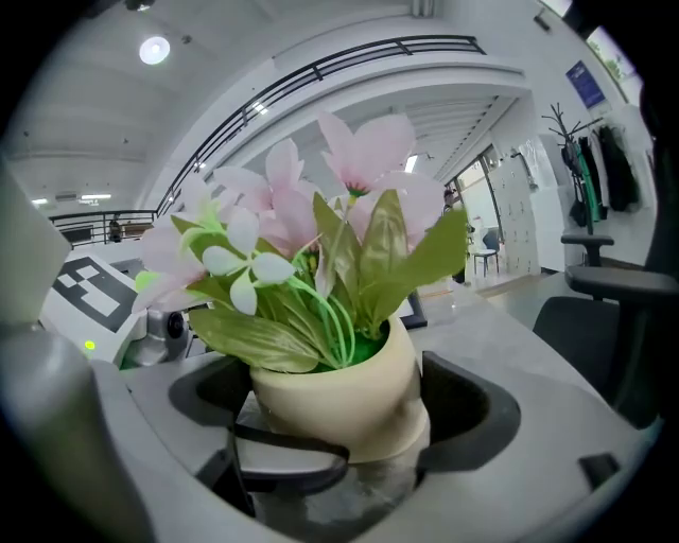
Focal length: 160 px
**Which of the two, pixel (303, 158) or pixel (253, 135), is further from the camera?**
pixel (303, 158)

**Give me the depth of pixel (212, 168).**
1.66 meters

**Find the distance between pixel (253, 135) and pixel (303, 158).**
0.98 meters

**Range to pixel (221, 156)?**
1.59 meters

